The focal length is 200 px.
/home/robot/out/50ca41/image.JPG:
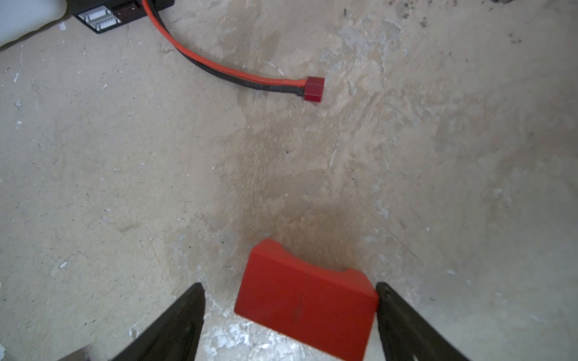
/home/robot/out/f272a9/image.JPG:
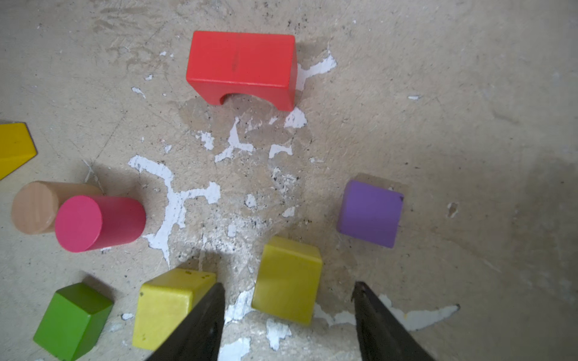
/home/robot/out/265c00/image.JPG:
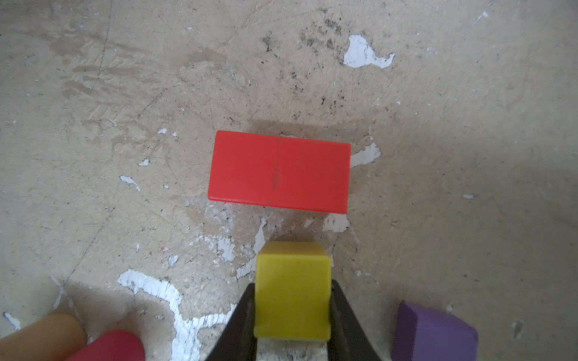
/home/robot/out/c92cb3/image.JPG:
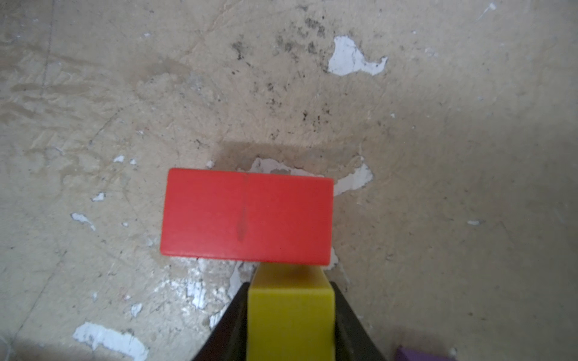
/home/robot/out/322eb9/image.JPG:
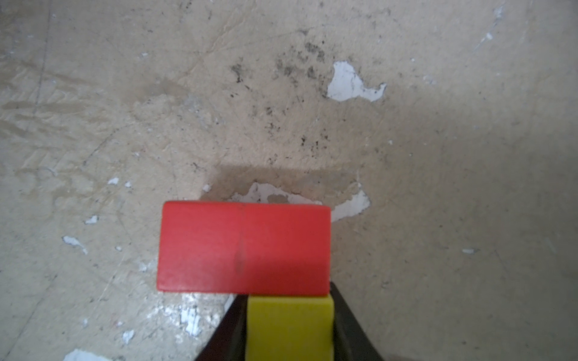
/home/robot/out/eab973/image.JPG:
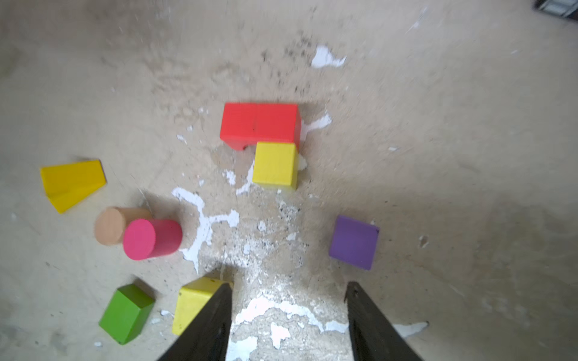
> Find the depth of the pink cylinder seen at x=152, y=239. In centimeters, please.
about 15 centimeters
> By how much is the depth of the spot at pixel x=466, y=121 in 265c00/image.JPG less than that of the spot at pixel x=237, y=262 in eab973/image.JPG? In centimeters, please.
5 centimeters
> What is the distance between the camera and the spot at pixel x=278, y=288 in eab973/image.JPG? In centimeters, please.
about 16 centimeters
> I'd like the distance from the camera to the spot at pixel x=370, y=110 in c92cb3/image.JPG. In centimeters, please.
about 11 centimeters
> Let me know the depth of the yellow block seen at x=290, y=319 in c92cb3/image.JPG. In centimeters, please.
about 7 centimeters
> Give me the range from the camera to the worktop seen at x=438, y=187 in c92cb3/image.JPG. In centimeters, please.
about 10 centimeters
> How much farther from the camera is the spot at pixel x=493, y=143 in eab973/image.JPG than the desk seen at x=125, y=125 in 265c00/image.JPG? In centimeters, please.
4 centimeters
